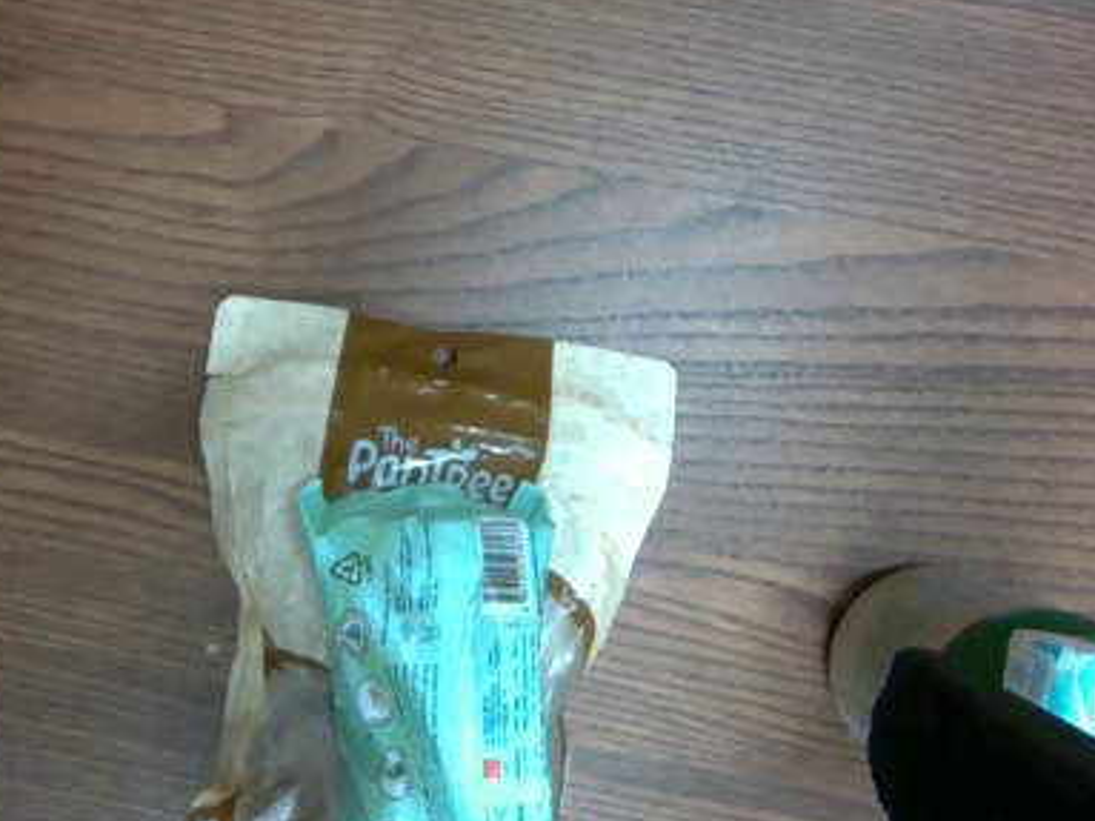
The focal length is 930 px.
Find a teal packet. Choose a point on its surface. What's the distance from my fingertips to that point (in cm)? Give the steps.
Where the fingertips would meet: pixel (408, 691), depth ≈ 9.5 cm
Teal packet: pixel (430, 559), depth ≈ 26.5 cm
Forward = object depth − fingertip depth = 26.5 − 9.5 = 17.0 cm
Right of the fingertips ≈ 0.4 cm
Down from the fingertips ≈ 2.2 cm
Straight-line distance = √(forward² + right² + down²) = √(17.0² + 0.4² + 2.2²) = 17.1 cm
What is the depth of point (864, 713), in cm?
28.7
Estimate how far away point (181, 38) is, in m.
0.318
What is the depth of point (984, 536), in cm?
31.1
